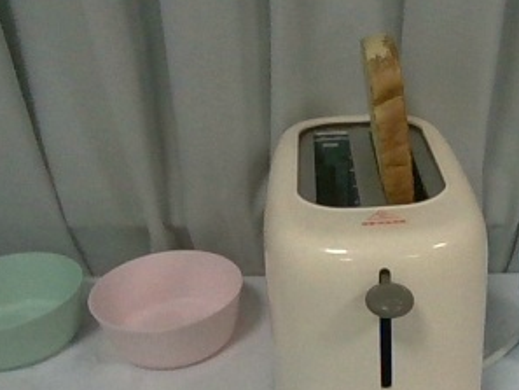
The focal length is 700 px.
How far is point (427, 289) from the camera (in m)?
0.376
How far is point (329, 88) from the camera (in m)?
0.521
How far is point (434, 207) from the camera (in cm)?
39.3
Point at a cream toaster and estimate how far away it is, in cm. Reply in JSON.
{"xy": [378, 285], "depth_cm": 36.1}
